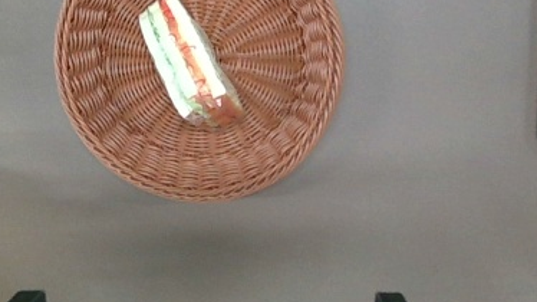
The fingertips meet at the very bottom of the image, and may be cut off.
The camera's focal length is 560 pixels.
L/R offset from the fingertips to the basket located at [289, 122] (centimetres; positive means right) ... 5.0
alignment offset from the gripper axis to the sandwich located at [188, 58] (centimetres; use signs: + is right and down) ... (-4.9, -5.2)
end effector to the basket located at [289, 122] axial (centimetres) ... 44.1
